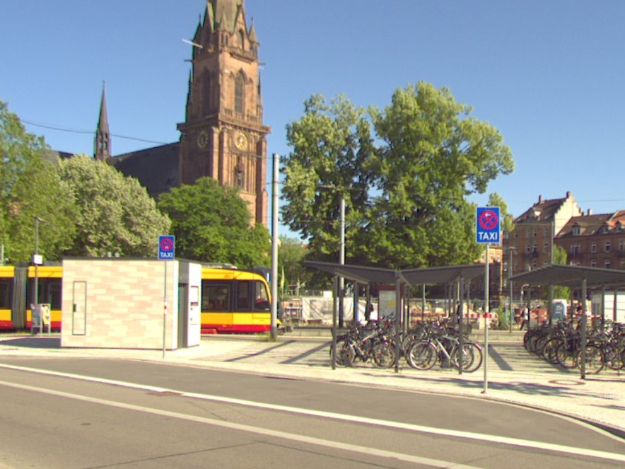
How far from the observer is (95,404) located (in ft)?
34.5

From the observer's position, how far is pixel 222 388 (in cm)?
1309

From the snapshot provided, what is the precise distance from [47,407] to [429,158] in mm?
54000

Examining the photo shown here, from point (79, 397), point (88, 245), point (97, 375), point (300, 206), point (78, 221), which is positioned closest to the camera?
point (79, 397)

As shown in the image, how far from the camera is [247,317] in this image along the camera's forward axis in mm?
33549

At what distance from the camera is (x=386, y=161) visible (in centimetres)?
6023

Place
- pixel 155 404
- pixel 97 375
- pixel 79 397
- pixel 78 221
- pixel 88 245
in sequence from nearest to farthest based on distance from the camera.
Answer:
pixel 155 404 → pixel 79 397 → pixel 97 375 → pixel 78 221 → pixel 88 245

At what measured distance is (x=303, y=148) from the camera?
63.8 m

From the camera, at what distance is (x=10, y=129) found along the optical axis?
6701 cm

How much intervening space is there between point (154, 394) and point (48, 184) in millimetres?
59416

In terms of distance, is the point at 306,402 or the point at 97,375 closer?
the point at 306,402

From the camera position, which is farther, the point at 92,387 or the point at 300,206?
the point at 300,206

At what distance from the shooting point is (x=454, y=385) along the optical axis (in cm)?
1365

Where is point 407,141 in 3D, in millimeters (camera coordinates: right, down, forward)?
(8480, -7929, 62715)

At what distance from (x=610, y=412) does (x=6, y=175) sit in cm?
6218

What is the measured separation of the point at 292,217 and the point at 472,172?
1592 centimetres

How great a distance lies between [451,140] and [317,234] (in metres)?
14.2

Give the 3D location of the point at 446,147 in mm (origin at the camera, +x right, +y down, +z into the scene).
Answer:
(11889, -7441, 62260)

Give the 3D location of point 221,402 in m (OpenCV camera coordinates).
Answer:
(-1.45, 2.63, 11.27)

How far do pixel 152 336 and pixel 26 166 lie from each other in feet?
155

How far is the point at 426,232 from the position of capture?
219 ft

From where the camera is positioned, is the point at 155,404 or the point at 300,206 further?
the point at 300,206

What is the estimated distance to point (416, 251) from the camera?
57.1 m
